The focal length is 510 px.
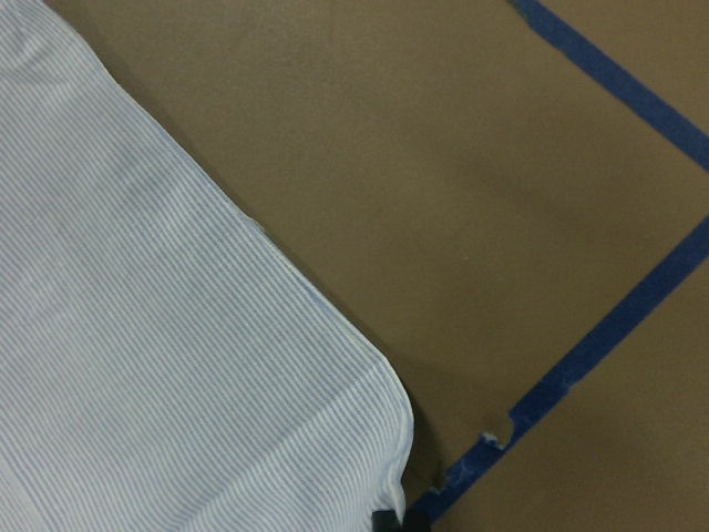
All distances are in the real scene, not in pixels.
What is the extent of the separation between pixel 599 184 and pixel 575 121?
2.6 centimetres

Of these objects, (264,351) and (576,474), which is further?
(264,351)

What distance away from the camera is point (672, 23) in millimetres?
193

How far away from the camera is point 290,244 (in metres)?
0.216

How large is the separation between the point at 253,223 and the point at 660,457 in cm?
17.9

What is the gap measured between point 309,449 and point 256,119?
141 millimetres

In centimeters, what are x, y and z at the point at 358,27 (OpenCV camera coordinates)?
(0.1, -10.1, 21.7)

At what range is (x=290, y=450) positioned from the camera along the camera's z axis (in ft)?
0.675

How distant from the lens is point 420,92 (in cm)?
21.0

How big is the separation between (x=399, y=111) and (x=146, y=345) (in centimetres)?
14.7

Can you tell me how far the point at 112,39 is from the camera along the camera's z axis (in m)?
0.241

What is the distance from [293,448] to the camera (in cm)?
20.6

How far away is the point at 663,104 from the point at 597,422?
121 millimetres

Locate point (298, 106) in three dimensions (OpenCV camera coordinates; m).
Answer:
(-0.025, -0.068, 0.220)

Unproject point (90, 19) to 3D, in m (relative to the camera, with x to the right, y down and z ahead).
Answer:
(-0.127, -0.117, 0.244)

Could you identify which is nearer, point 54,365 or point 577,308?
point 577,308

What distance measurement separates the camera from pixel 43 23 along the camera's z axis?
24.8 centimetres

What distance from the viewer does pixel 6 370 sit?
233 mm

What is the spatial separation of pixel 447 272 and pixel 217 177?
0.107 metres

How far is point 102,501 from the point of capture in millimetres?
218
